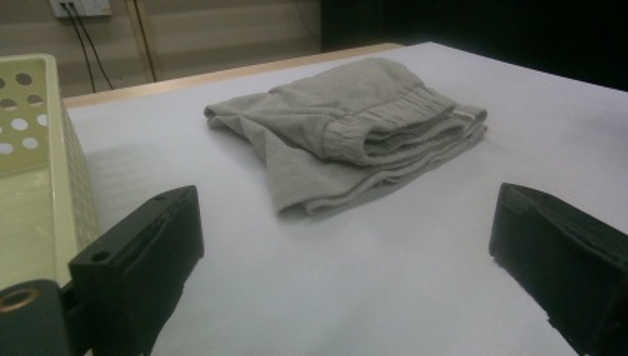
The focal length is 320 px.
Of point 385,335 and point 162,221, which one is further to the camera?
point 385,335

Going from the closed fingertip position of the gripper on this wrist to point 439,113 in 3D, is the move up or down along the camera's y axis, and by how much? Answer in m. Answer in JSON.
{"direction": "up", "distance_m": 0.063}

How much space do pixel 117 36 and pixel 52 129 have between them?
4.539 ft

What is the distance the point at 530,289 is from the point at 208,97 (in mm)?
370

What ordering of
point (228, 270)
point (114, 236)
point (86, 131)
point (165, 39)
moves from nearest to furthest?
point (114, 236) < point (228, 270) < point (86, 131) < point (165, 39)

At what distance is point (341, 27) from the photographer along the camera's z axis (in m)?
1.515

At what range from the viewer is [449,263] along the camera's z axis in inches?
7.51

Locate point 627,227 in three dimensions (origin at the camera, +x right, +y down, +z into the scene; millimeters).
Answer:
(220, 35, 223)

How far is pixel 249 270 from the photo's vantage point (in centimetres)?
18.1

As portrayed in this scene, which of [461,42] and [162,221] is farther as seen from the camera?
[461,42]

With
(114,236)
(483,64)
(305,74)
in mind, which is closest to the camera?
(114,236)

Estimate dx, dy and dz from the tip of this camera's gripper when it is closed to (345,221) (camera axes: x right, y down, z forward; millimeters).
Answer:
(12, 23, 104)

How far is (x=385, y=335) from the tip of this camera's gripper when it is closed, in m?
0.084

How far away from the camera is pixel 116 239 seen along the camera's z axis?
2.57 inches

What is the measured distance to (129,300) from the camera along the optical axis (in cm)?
6.1

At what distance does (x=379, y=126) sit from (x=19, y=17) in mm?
1382

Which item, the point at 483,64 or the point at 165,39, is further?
the point at 165,39

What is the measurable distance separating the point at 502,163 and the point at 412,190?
10.2cm

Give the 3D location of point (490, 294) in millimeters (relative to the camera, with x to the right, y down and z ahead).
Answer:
(98, 64, 174)

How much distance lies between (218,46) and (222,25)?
94 mm

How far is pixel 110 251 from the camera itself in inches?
2.40

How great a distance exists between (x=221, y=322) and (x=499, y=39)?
123.4 cm

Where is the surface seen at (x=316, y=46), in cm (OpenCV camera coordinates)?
(2.0, -75.0, 184.0)

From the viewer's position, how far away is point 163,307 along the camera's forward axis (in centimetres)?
7.3

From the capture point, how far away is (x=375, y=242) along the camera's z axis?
0.202m

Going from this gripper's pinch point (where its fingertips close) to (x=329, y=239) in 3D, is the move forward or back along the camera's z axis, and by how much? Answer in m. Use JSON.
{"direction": "forward", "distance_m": 0.090}

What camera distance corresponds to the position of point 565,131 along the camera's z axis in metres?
0.344
